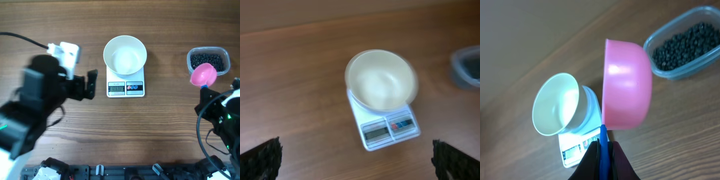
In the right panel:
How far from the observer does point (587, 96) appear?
44.2 centimetres

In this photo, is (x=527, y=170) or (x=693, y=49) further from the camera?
(x=527, y=170)

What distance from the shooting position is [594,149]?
0.263 feet

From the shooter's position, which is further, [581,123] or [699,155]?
[581,123]

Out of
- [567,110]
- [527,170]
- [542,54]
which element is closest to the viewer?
[567,110]

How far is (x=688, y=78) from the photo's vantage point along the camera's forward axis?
1.167 feet

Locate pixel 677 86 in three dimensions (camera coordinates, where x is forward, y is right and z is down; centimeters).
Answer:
(36.4, 17.7, -0.9)

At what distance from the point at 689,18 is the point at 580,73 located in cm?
35.6

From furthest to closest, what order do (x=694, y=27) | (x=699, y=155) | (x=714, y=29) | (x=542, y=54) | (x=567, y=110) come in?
(x=542, y=54) → (x=567, y=110) → (x=694, y=27) → (x=714, y=29) → (x=699, y=155)

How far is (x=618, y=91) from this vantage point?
0.286ft

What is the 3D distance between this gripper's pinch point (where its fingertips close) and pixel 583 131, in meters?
0.354

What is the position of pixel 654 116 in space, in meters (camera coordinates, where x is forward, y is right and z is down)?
(0.369, 0.126, 0.061)

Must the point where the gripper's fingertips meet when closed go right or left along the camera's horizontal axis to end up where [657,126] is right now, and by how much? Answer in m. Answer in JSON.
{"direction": "right", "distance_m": 0.126}

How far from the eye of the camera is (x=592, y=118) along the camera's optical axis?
0.434 m

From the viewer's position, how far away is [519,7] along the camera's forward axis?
0.529m

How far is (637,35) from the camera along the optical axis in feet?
1.578

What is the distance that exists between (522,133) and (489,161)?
214 millimetres

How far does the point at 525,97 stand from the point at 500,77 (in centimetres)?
17.6

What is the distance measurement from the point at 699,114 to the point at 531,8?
0.578m

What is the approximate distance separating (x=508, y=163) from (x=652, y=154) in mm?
537

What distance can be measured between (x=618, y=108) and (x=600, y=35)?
1.726 ft

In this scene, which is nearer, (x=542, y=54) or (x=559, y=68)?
(x=559, y=68)

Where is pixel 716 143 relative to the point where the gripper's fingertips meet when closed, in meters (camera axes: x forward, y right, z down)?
(0.194, 0.211, 0.064)

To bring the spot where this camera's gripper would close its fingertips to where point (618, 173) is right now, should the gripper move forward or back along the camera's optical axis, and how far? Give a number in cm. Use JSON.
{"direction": "back", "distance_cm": 3.5}

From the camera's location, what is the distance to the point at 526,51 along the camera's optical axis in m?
0.675

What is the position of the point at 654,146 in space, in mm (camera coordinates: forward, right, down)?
(346, 119, 123)

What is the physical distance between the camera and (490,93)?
82.8 cm
